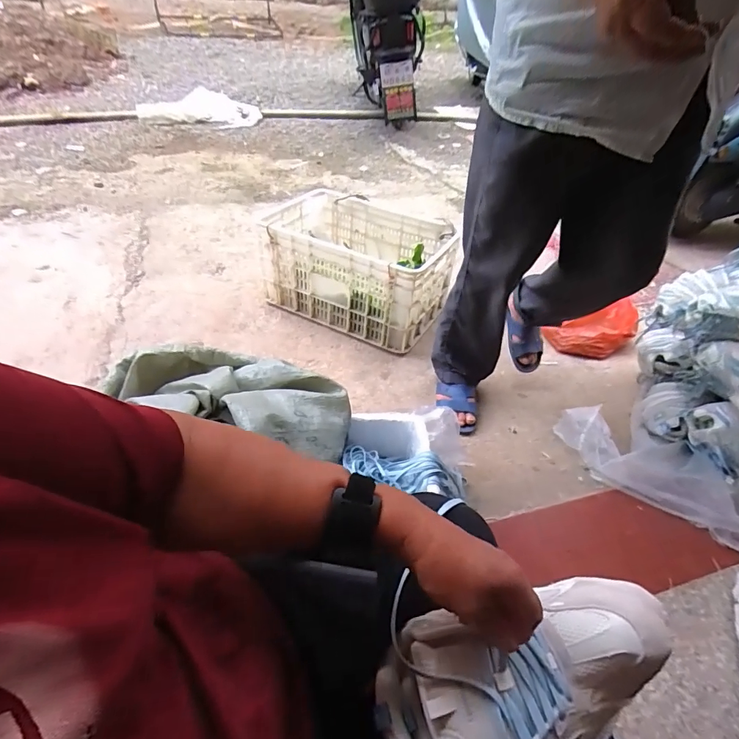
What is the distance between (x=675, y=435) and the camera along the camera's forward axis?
107.8 cm

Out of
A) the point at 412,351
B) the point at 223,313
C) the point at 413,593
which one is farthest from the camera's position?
the point at 223,313

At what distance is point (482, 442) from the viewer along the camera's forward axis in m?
1.096

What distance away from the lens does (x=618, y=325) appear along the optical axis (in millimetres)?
1370

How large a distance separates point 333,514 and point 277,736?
0.467ft

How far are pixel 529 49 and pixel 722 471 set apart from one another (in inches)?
38.58

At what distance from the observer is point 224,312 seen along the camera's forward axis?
5.057ft

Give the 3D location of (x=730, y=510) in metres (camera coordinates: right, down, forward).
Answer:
(0.798, 0.313, 0.927)

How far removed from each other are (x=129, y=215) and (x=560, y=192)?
2071 millimetres

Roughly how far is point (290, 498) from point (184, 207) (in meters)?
2.231

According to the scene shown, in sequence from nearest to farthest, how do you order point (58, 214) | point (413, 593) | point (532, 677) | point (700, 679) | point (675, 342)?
1. point (532, 677)
2. point (413, 593)
3. point (700, 679)
4. point (675, 342)
5. point (58, 214)

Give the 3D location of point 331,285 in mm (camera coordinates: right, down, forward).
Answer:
(-123, -272, 1354)

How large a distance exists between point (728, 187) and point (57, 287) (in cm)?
278.0

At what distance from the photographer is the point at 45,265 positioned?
1666 mm

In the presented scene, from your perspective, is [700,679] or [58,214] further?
[58,214]

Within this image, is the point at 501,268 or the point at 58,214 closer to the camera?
the point at 501,268

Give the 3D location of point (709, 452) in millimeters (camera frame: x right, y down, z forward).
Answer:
(815, 200, 1004)

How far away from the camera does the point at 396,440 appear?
908mm

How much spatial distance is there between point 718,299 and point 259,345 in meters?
1.268

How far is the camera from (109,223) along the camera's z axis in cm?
202.6

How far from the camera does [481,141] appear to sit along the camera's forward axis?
78.8 centimetres

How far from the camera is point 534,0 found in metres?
0.581

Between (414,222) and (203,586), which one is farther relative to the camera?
(414,222)
